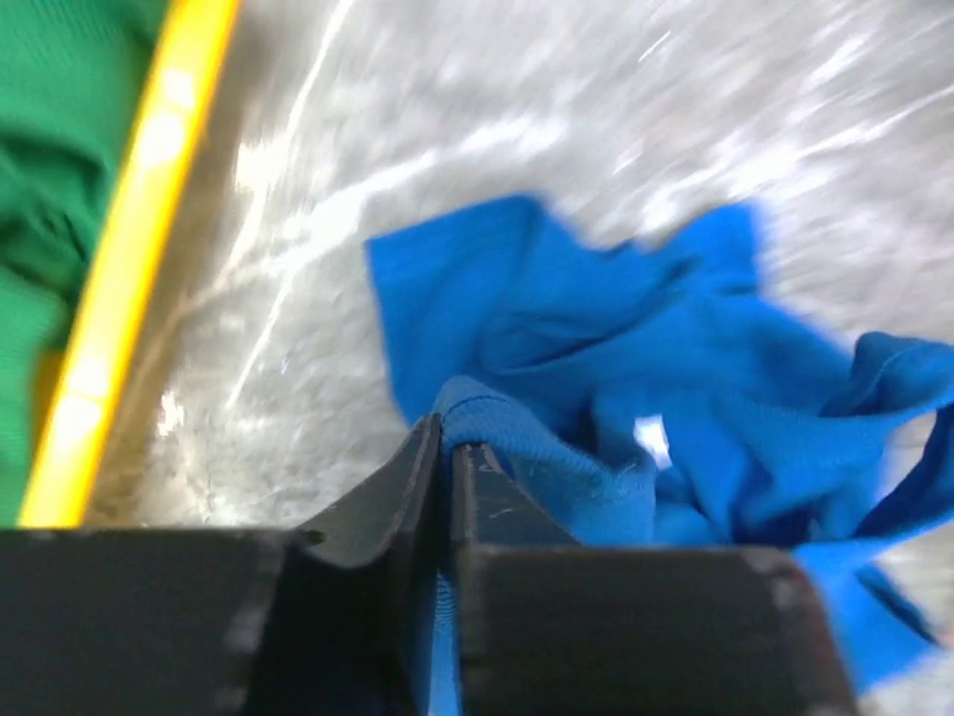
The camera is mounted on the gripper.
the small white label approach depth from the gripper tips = 5.8 cm
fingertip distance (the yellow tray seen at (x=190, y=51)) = 11.1 cm
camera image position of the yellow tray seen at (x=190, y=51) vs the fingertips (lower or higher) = Higher
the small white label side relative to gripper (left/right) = Right
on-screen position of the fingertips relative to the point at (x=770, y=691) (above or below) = Above
